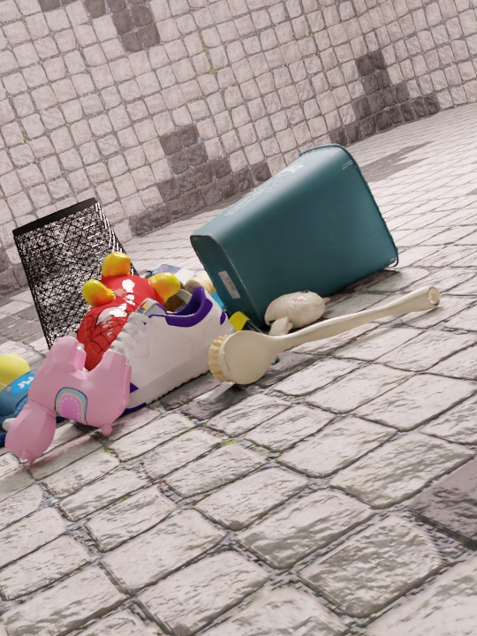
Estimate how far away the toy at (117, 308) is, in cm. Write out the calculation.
Opposite edges: (84, 367), (180, 281)
Real size parallel to the image plane ≈ 18.1 cm
Size in the image = √((180 − 84)² + (367 − 281)²) = 129 px
Focal length ≈ 810 px
Distance from the camera = focal length × real size / size in the image = 810 × 18.1 / 129 = 113.7 cm
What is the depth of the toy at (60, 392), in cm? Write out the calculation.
Opposite edges: (82, 345), (21, 461)
Real size parallel to the image plane ≈ 15.2 cm
Size in the image = √((82 − 21)² + (461 − 345)²) = 131 px
Distance from the camera = focal length × real size / size in the image = 810 × 15.2 / 131 = 94.0 cm
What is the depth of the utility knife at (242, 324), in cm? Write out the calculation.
Opposite edges: (232, 313), (278, 362)
Real size parallel to the image plane ≈ 8.5 cm
Size in the image = √((278 − 232)² + (362 − 313)²) = 67 px
Distance from the camera = focal length × real size / size in the image = 810 × 8.5 / 67 = 102.8 cm
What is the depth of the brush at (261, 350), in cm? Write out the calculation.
Opposite edges: (208, 359), (439, 303)
Real size parallel to the image plane ≈ 26.8 cm
Size in the image = √((439 − 208)² + (359 − 303)²) = 238 px
Distance from the camera = focal length × real size / size in the image = 810 × 26.8 / 238 = 91.2 cm
